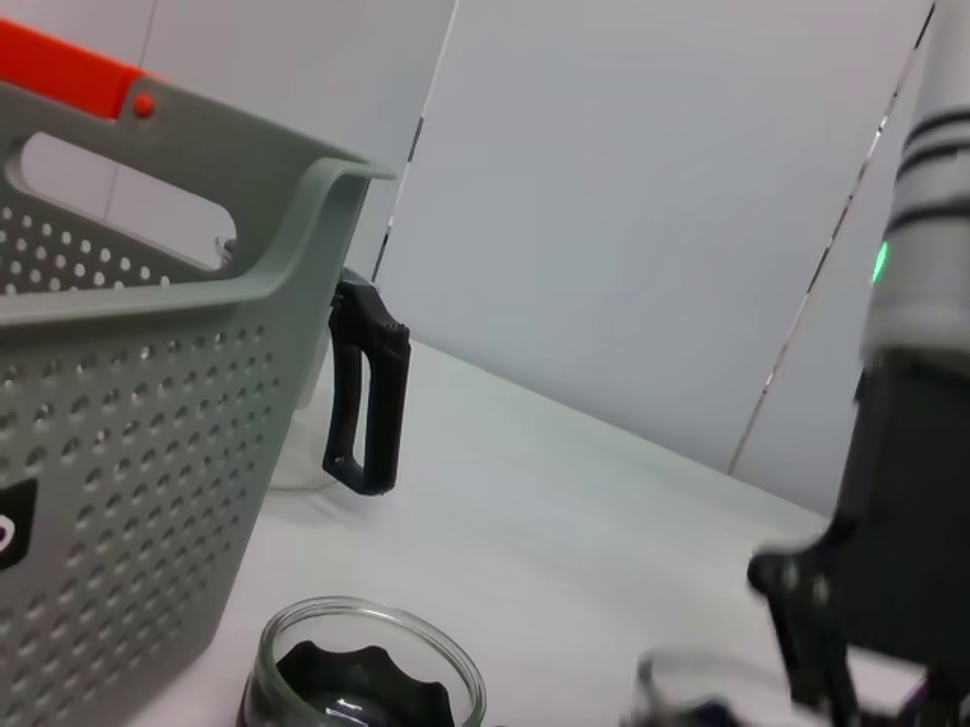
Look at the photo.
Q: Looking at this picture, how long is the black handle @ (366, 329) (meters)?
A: roughly 0.110 meters
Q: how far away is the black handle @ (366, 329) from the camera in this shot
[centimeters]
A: roughly 47.0 centimeters
